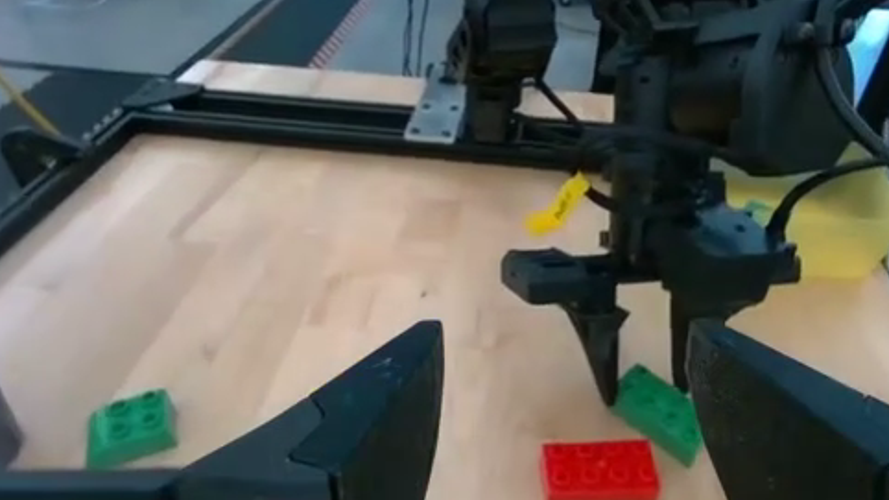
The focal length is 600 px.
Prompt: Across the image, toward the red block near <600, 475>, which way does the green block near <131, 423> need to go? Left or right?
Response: right

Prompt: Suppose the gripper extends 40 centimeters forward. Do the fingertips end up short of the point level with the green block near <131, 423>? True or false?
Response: false

